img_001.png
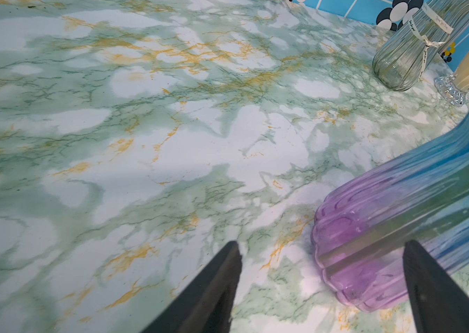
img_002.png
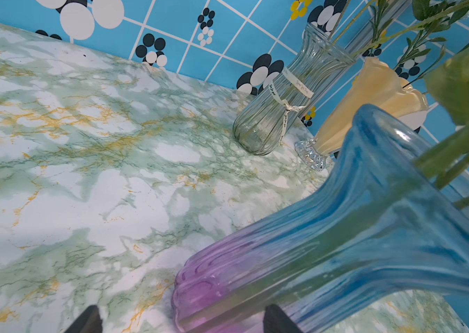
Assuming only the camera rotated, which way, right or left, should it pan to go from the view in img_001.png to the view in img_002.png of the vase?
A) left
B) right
B
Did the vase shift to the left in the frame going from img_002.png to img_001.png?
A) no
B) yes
A
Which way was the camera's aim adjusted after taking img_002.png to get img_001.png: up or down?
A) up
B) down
B
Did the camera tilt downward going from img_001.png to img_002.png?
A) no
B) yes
A
